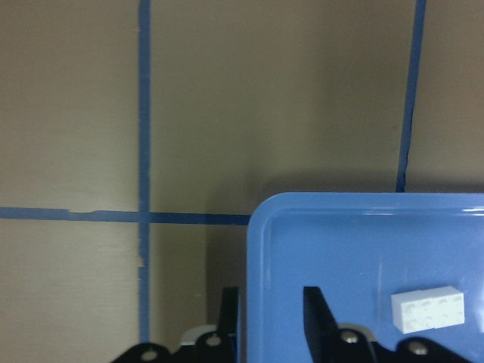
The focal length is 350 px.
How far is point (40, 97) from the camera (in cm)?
29.2
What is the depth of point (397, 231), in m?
0.34
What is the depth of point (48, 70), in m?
0.29
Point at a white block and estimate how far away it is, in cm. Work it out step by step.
Pixel: (419, 310)
Edges: (393, 315), (463, 303)
Span in pixels = sqrt((463 - 393)^2 + (315 - 303)^2) = 71 px
True span ≈ 6.9 cm
Distance = focal length * true span / span in pixels = 350 * 6.9 / 71 = 34.0 cm
